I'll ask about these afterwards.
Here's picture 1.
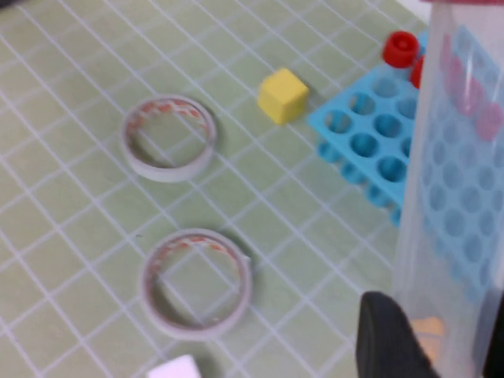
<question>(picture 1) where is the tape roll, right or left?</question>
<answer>left</answer>
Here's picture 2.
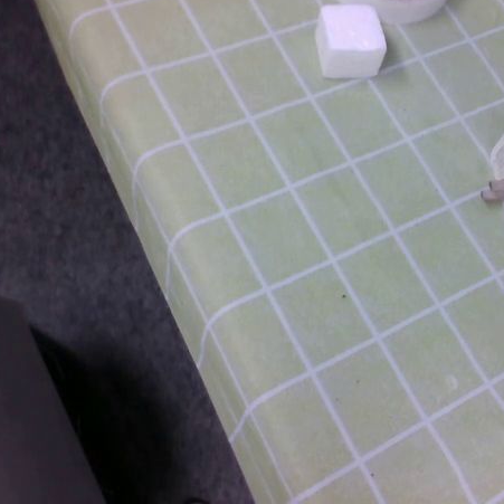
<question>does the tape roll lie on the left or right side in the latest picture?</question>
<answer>right</answer>
